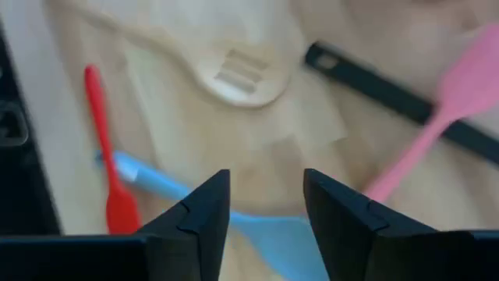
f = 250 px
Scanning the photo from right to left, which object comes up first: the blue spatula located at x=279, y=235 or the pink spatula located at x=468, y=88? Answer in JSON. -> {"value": "the pink spatula"}
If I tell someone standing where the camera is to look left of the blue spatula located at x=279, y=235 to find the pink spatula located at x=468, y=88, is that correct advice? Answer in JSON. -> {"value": "no"}
